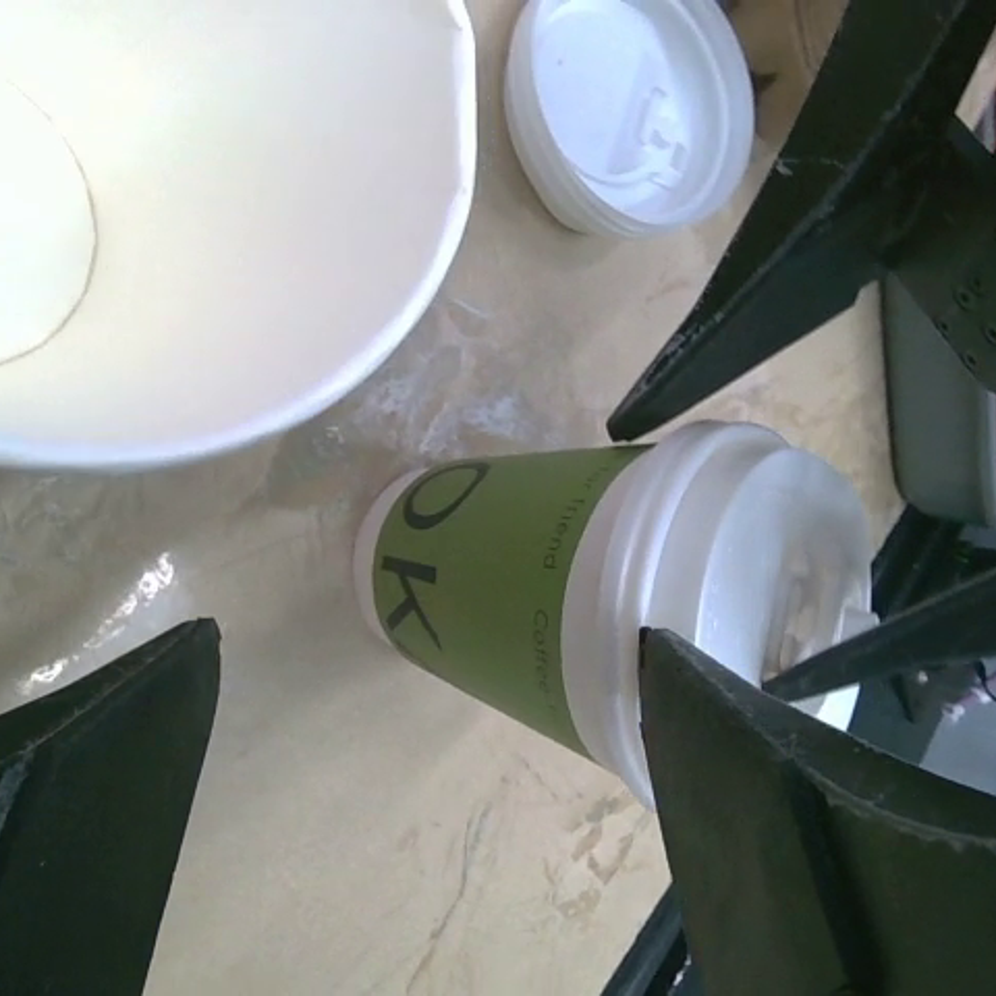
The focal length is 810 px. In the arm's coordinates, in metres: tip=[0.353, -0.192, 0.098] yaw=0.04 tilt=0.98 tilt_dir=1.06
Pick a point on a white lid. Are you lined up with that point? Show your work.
White lid: at (627, 92)
Spot straight below the gripper: (229, 578)
Offset right in the image ≈ 0.139 m
Offset up in the image ≈ 0.162 m
Image right, in the arm's axes = (cos(yaw), sin(yaw)) = (cos(0.04), sin(0.04)) = (0.999, 0.040)
Image up, in the arm's axes = (-sin(yaw), cos(yaw)) = (-0.040, 0.999)
Move = offset right * image right + offset up * image up = 0.139 * (0.999, 0.040) + 0.162 * (-0.040, 0.999) = (0.132, 0.167) m
Goal = tip + move = (0.353, -0.192) + (0.132, 0.167) = (0.485, -0.025) m
Length of the move = sqrt(0.132^2 + 0.167^2) = 0.213 m
Lined up (within 0.02 m)? 0.213 >= 0.02, so no
